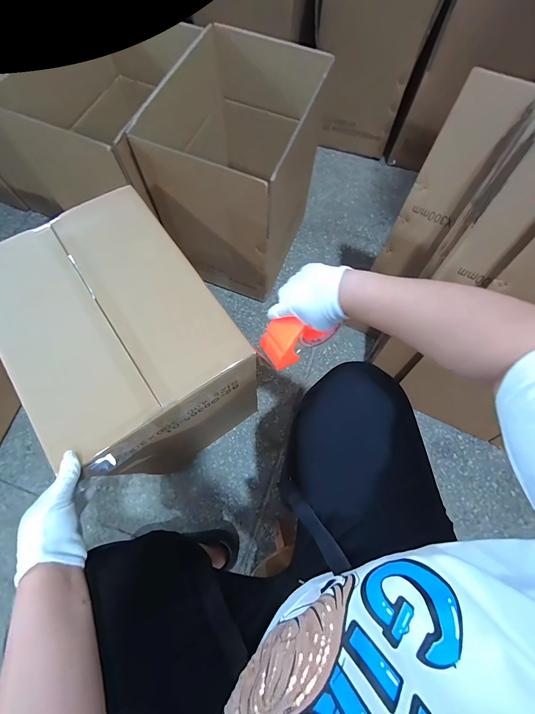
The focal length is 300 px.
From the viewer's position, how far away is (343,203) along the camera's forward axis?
1.111 m

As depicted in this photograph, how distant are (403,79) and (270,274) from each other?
0.743m

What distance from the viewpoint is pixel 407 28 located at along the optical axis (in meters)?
0.824

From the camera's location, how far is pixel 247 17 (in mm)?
797

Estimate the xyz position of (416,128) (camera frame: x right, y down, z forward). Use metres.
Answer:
(0.524, -0.804, 1.061)

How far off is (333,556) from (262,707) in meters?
0.212

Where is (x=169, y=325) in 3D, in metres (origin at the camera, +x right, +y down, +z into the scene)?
(-0.149, -0.048, 0.460)

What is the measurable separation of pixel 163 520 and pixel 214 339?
1.845 ft

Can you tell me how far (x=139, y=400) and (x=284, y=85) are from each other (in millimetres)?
807

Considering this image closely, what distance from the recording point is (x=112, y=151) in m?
0.573

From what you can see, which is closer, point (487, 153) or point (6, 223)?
point (487, 153)

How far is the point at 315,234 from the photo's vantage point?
1.063 m

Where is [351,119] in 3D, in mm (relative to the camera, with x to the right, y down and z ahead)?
(300, -846, 1073)

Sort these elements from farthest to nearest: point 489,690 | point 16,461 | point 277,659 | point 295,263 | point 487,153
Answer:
1. point 295,263
2. point 16,461
3. point 487,153
4. point 277,659
5. point 489,690

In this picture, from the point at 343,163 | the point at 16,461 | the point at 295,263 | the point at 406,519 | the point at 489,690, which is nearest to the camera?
the point at 489,690

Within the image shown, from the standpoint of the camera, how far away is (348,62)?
93.2cm

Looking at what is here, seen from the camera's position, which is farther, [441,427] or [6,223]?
[6,223]

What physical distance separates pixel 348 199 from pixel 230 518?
112.9 centimetres

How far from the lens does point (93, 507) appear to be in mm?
768

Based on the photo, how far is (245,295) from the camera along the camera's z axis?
0.987 m

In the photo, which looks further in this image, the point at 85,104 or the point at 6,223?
the point at 6,223

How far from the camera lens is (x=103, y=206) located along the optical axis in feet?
1.689

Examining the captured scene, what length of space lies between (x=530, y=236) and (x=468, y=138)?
0.692 feet
